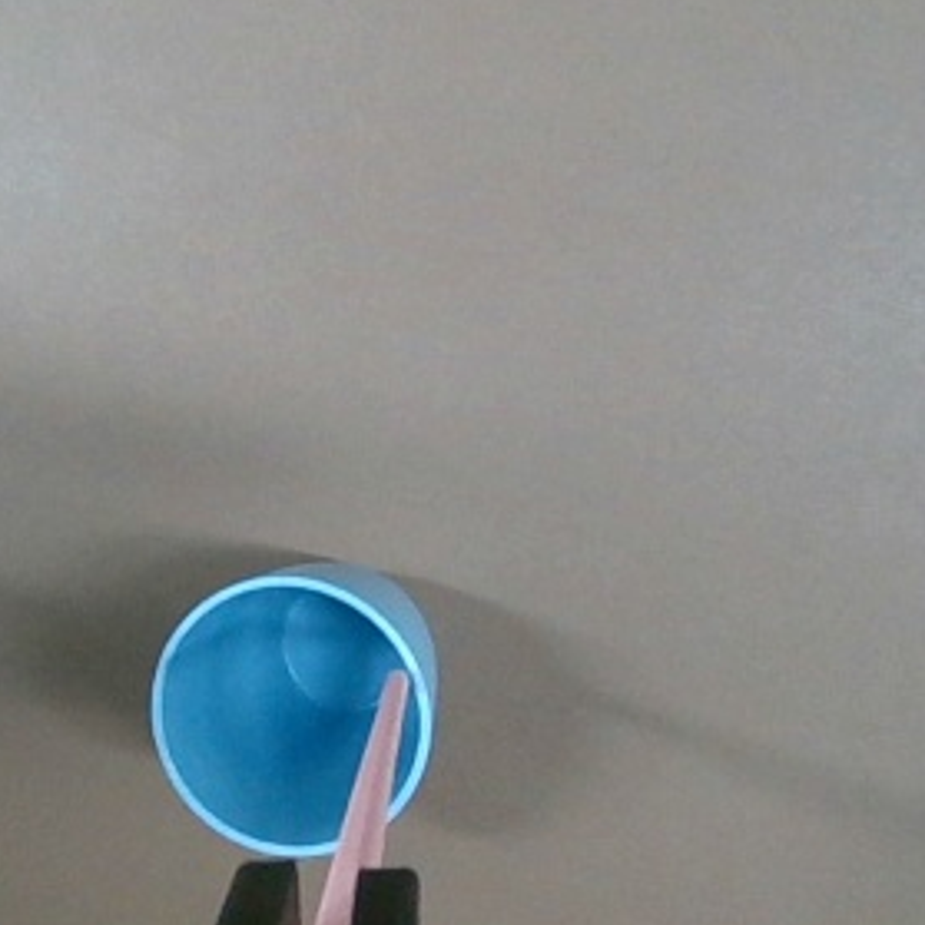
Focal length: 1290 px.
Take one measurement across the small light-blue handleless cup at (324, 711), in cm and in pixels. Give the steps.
True span ~ 7.9 cm
Edges: (154, 711), (432, 711)
Span in pixels = 432 - 154 = 278 px
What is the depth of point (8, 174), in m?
0.458
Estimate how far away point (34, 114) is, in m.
0.455
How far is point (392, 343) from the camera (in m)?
0.445
